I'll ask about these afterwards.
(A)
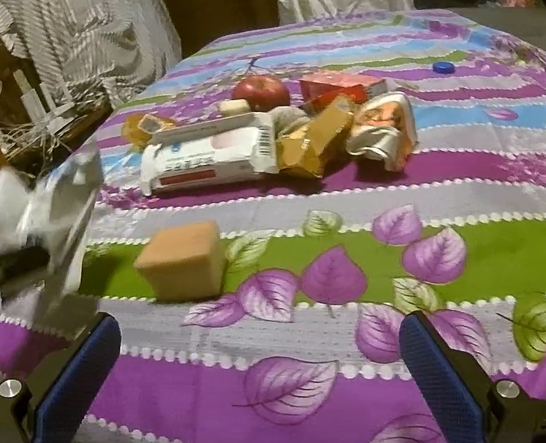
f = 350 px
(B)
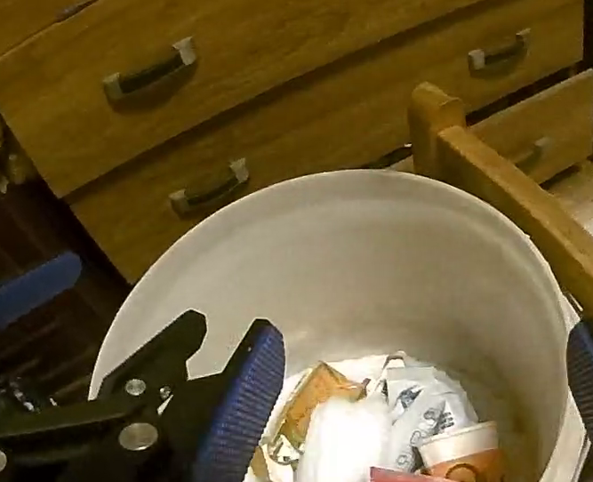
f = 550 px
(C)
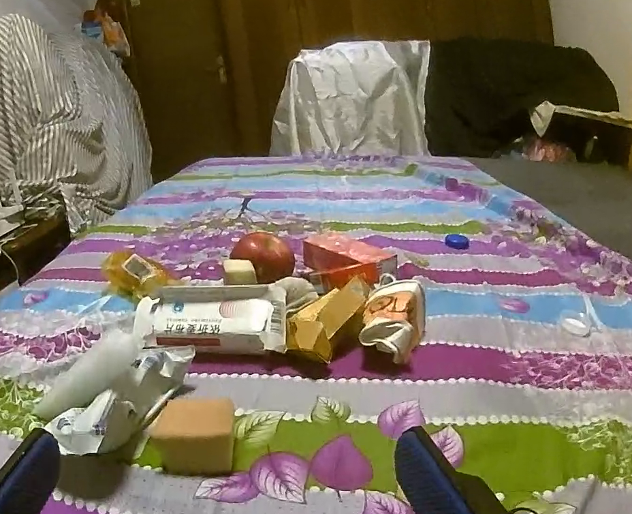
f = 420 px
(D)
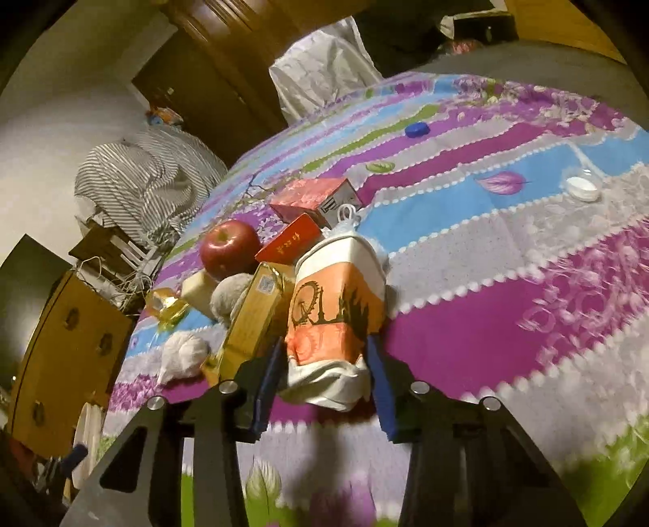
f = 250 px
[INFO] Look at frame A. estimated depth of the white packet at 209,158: 30.3cm
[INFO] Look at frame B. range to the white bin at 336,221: 34.1cm
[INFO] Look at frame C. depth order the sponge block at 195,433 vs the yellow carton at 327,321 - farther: the yellow carton
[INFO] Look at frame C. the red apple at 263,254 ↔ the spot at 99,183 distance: 142.2cm
